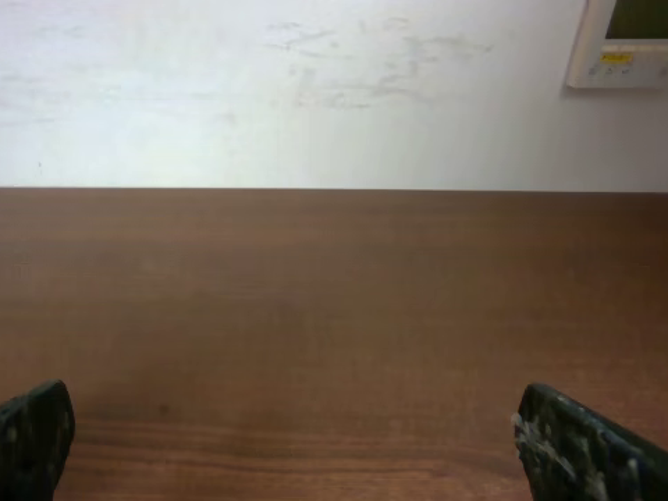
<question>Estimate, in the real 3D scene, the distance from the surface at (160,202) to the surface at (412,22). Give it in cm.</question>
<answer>Estimated: 37.5 centimetres.</answer>
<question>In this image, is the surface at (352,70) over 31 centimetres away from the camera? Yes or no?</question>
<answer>yes</answer>
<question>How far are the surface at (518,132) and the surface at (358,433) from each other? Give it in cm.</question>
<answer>Best guess: 46.8 centimetres.</answer>
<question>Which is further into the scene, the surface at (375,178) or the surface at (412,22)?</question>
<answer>The more distant is the surface at (375,178).</answer>
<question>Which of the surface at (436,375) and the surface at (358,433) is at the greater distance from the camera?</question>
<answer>My answer is the surface at (436,375).</answer>
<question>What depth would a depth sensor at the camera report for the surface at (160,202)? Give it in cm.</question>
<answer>I'd estimate 56.8 centimetres.</answer>
